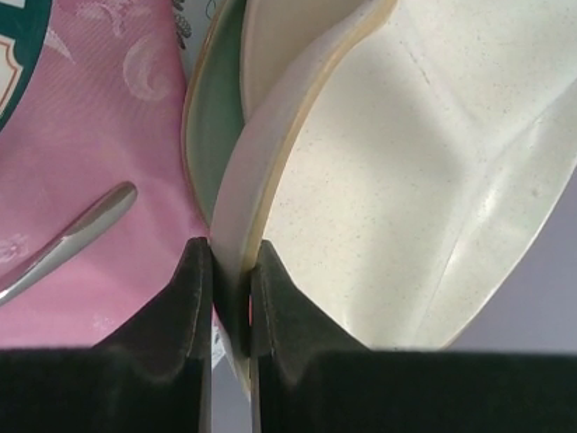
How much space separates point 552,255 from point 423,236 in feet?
0.562

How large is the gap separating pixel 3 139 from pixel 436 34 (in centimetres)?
15.6

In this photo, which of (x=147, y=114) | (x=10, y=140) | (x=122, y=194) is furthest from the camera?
(x=122, y=194)

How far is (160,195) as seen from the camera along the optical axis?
0.253m

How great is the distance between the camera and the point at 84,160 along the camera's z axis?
0.730 feet

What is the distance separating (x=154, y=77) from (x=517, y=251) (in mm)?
171

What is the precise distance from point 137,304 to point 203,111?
0.349ft

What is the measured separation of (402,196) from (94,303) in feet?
0.507

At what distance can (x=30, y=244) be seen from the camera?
0.224 metres

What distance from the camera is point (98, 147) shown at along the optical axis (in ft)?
0.733

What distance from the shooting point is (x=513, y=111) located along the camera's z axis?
0.204 meters

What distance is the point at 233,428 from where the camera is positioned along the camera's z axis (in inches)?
14.57

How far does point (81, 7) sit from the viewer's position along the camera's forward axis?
0.186 m

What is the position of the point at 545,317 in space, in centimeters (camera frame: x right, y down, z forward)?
(14.4, 5.6, 32.6)

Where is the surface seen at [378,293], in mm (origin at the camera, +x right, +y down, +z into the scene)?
(32, 28, 206)

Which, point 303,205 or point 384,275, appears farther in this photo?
point 384,275

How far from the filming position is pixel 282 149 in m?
0.115

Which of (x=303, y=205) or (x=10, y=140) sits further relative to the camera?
(x=10, y=140)

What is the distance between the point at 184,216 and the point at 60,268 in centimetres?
6.1

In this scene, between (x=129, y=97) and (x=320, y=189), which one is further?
(x=129, y=97)

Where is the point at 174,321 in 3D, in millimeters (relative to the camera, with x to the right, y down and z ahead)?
(-18, 16, 87)

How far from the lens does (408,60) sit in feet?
0.535

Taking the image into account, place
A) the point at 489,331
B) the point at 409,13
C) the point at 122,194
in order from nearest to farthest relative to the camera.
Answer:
the point at 409,13 → the point at 122,194 → the point at 489,331
